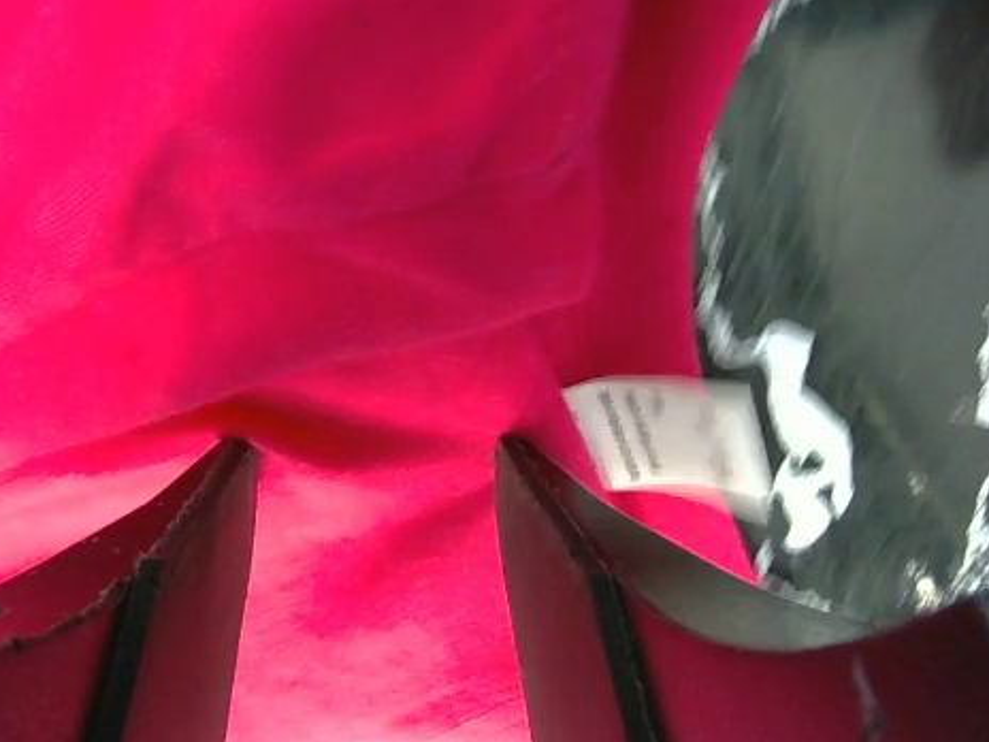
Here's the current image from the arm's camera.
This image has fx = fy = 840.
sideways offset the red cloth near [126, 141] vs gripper About 34 millimeters to the left.
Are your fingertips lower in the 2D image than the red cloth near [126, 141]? Yes.
